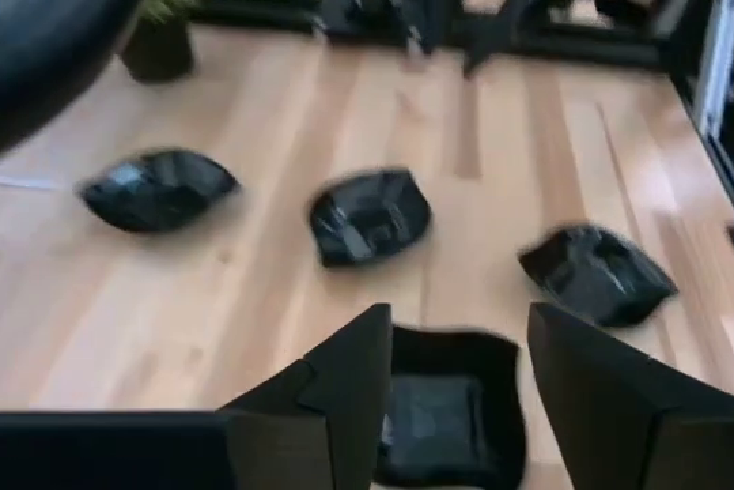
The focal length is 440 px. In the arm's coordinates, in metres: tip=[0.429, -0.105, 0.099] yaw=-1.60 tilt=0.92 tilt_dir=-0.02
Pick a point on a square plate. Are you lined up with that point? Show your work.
Square plate: at (441, 410)
Spot straight below the gripper: (446, 444)
Offset right in the image ≈ -0.003 m
Offset up in the image ≈ 0.020 m
Image right, in the arm's axes = (cos(yaw), sin(yaw)) = (cos(-1.60), sin(-1.60)) = (-0.029, -1.000)
Image up, in the arm's axes = (-sin(yaw), cos(yaw)) = (1.000, -0.029)
Move = offset right × image right + offset up × image up = -0.003 × (-0.029, -1.000) + 0.020 × (1.000, -0.029) = (0.020, 0.002) m
Goal = tip + move = (0.429, -0.105) + (0.020, 0.002) = (0.449, -0.103) m
Length of the move = √(0.020² + 0.002²) = 0.02010 m
Lined up (within 0.02 m)? 0.02010 ≥ 0.02, so no
